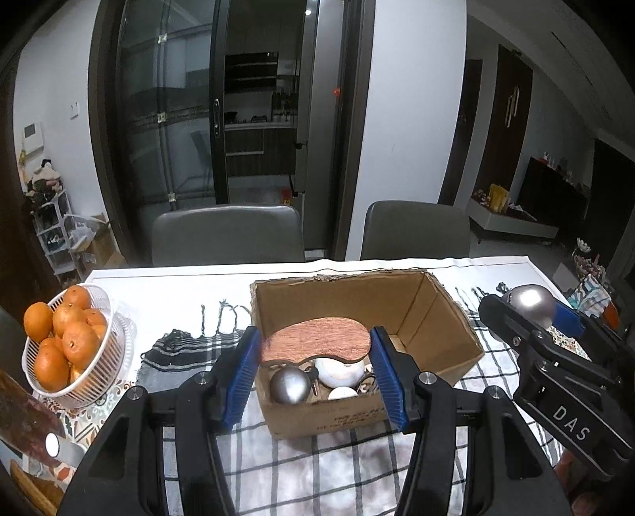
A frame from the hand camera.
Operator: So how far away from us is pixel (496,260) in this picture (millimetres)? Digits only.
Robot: 625
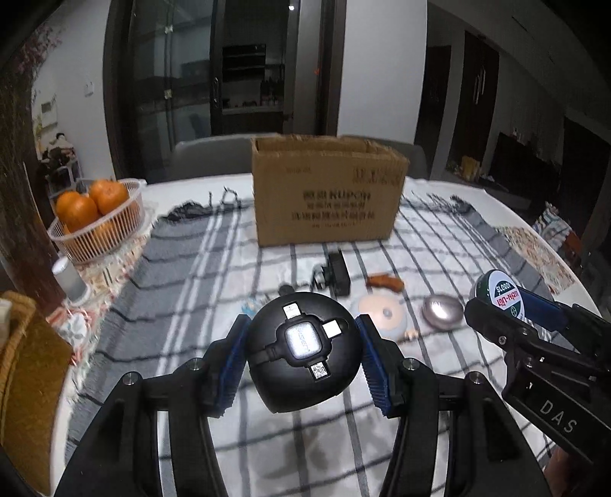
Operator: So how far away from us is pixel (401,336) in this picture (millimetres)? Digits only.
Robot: 235
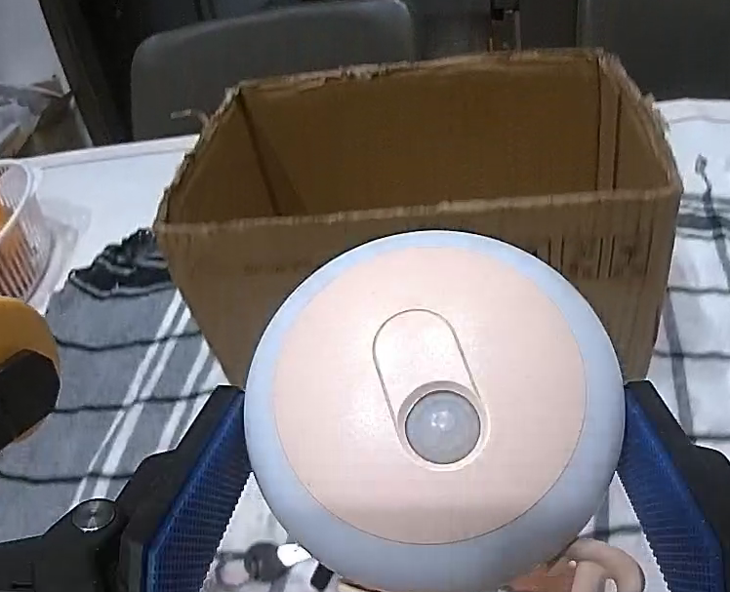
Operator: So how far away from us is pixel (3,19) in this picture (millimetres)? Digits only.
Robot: 1451
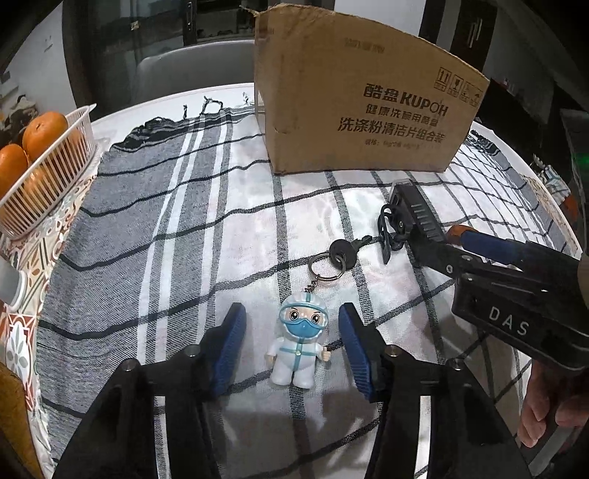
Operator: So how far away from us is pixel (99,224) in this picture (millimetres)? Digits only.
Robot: 156
